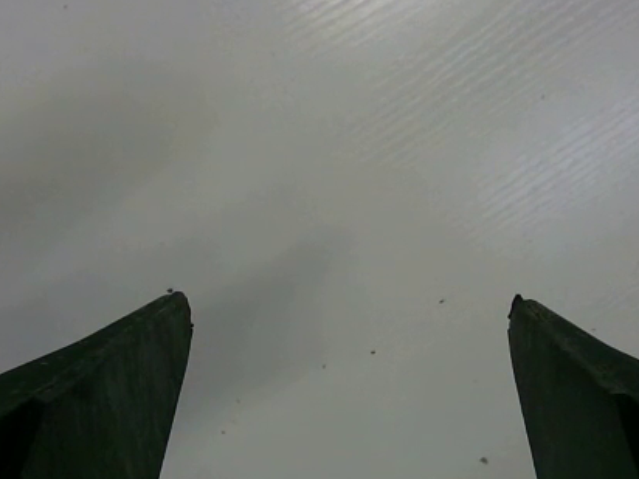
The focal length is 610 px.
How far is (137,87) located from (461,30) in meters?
0.140

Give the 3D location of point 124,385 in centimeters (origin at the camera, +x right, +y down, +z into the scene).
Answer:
(-3.5, 2.7, 11.5)

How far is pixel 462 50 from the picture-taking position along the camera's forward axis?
26.4 cm

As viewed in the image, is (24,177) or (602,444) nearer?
(602,444)

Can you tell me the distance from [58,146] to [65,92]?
0.073 ft

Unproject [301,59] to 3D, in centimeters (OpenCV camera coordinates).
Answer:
(-0.7, -7.6, 25.8)

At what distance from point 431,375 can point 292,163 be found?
131 millimetres

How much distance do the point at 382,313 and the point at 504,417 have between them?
0.096m

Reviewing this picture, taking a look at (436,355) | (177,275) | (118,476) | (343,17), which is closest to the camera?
(118,476)

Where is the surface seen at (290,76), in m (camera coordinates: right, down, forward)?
(-0.012, -0.069, 0.259)

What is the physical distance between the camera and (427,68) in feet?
0.868

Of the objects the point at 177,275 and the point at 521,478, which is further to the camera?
the point at 521,478

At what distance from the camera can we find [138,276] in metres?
0.277

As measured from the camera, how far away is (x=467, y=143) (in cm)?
27.6

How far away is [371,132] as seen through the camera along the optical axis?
270 mm

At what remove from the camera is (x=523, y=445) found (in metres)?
0.329

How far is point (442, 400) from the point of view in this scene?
314mm

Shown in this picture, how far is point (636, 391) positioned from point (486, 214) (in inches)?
8.27

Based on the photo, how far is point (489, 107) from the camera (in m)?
0.272

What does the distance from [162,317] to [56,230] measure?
0.514ft

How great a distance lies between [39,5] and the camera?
0.243 meters

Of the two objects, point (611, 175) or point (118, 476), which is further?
point (611, 175)

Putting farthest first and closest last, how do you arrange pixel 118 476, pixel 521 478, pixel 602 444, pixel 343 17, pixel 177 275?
pixel 521 478 > pixel 177 275 > pixel 343 17 > pixel 118 476 > pixel 602 444
